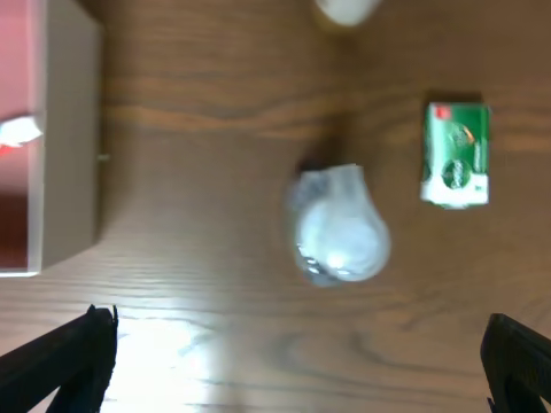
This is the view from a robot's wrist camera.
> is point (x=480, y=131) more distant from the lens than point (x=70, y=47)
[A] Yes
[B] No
A
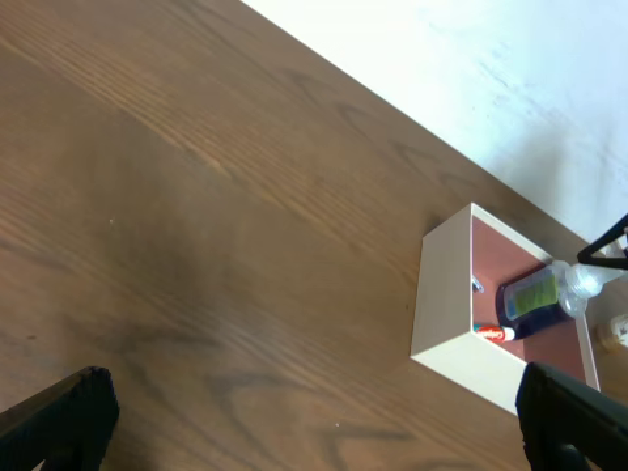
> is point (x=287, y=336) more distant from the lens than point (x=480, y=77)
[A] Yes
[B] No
B
